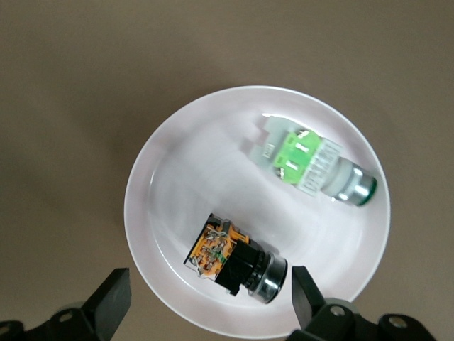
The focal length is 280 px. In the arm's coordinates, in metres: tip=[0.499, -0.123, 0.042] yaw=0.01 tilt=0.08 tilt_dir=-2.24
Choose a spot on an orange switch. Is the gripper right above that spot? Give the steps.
Orange switch: pixel (233, 258)
Going straight down, the gripper lands at: (213, 254)
Gap right in the picture ≈ 0.013 m
Gap up in the picture ≈ -0.003 m
Picture right, in the arm's axes = (cos(yaw), sin(yaw)) = (cos(0.01), sin(0.01)) = (1.000, 0.010)
Picture up, in the arm's axes = (-sin(yaw), cos(yaw)) = (-0.010, 1.000)
Move = gap right · picture right + gap up · picture up = 0.013 · (1.000, 0.010) + (-0.003) · (-0.010, 1.000) = (0.013, -0.003) m
Target = tip + move = (0.499, -0.123) + (0.013, -0.003) = (0.512, -0.126) m
Length of the move = √(0.013² + (-0.003)²) = 0.013 m
Lined up (within 0.02 m)? 0.013 < 0.02, so yes
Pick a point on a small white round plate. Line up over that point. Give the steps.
Small white round plate: pixel (152, 214)
Going straight down, the gripper lands at: (213, 254)
Gap right in the picture ≈ -0.049 m
Gap up in the picture ≈ 0.020 m
Picture right, in the arm's axes = (cos(yaw), sin(yaw)) = (cos(0.01), sin(0.01)) = (1.000, 0.010)
Picture up, in the arm's axes = (-sin(yaw), cos(yaw)) = (-0.010, 1.000)
Move = gap right · picture right + gap up · picture up = -0.049 · (1.000, 0.010) + 0.020 · (-0.010, 1.000) = (-0.049, 0.020) m
Target = tip + move = (0.499, -0.123) + (-0.049, 0.020) = (0.450, -0.103) m
Length of the move = √((-0.049)² + 0.020²) = 0.053 m
Already lined up (within 0.02 m)? 0.053 ≥ 0.02, so no
